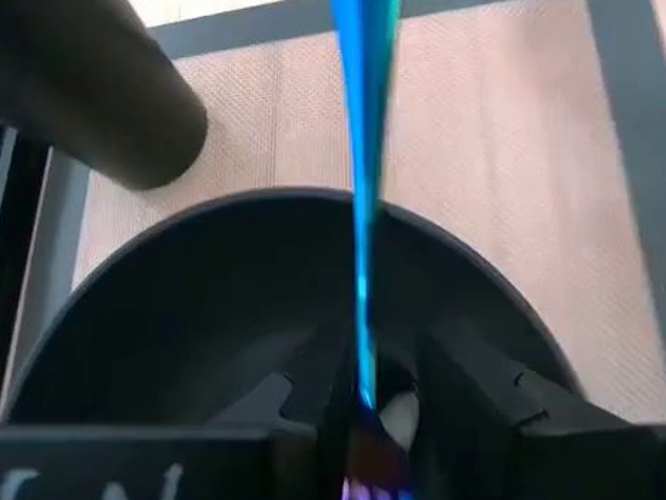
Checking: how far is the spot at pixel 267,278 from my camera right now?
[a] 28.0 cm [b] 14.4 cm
b

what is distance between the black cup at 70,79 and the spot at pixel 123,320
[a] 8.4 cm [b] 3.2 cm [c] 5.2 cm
a

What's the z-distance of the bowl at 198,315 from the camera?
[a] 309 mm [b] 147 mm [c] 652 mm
b

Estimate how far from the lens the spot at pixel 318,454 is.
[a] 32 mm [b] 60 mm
b

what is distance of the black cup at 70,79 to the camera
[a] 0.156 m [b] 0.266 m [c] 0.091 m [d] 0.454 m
a

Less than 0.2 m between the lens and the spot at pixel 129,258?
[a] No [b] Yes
b

